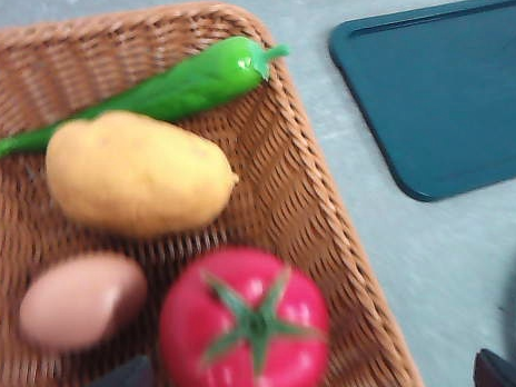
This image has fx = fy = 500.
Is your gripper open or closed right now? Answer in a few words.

It looks open.

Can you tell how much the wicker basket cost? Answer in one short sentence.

No, I can't tell the basket's price from this photo.

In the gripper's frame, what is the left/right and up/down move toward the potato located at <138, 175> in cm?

Left by 8.9 cm, up by 1.5 cm.

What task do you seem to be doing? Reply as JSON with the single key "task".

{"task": "possibly picking up a food item from the wicker basket"}

